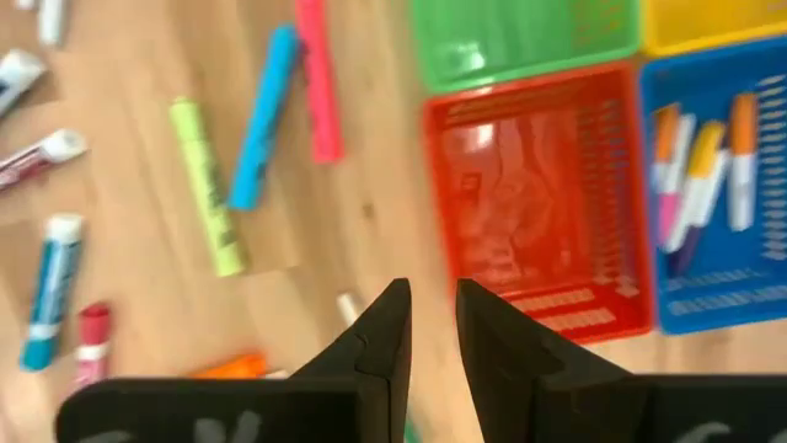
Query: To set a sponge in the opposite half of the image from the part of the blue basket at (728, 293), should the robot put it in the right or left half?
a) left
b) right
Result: a) left
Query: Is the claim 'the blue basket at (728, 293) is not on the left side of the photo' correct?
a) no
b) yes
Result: b) yes
